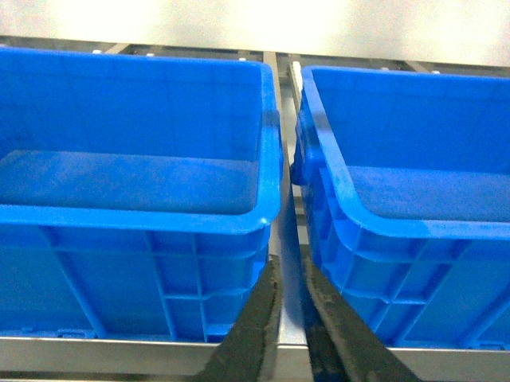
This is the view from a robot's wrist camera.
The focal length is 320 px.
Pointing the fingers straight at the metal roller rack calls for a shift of 21.3 cm left and 18.8 cm down.
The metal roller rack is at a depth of 27.8 cm.
